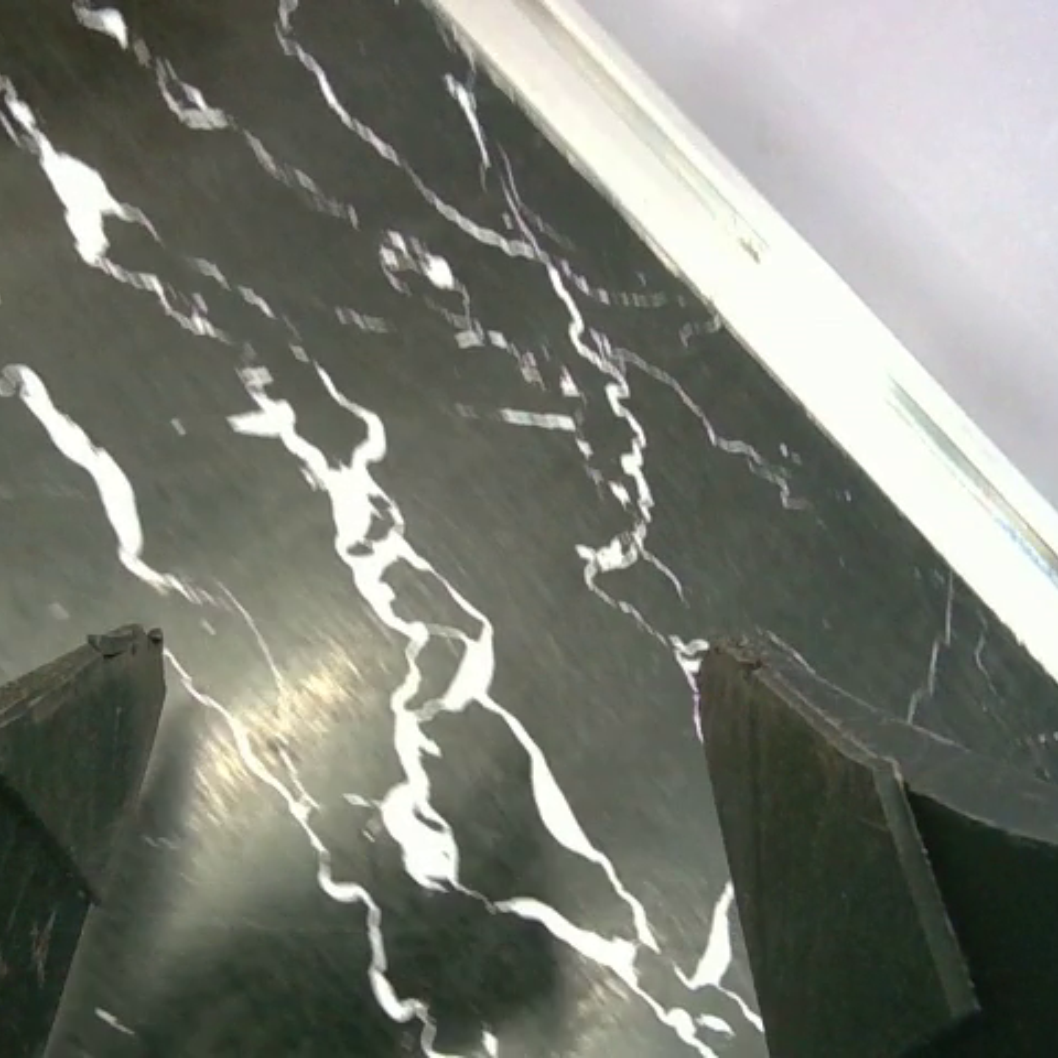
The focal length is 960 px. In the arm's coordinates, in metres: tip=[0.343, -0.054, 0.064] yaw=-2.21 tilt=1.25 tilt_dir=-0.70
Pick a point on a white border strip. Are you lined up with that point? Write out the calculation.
White border strip: pixel (702, 214)
Going straight down, the gripper lands at: (391, 714)
Error right in the image ~ 0.083 m
Error up in the image ~ 0.139 m
Image right, in the arm's axes = (cos(yaw), sin(yaw)) = (cos(-2.21), sin(-2.21)) = (-0.597, -0.803)
Image up, in the arm's axes = (-sin(yaw), cos(yaw)) = (0.803, -0.597)
Move = error right * image right + error up * image up = 0.083 * (-0.597, -0.803) + 0.139 * (0.803, -0.597) = (0.062, -0.150) m
Target = tip + move = (0.343, -0.054) + (0.062, -0.150) = (0.405, -0.204) m
Length of the move = sqrt(0.062**2 + (-0.150)**2) = 0.162 m
Lined up (within 0.02 m)? 0.162 >= 0.02, so no
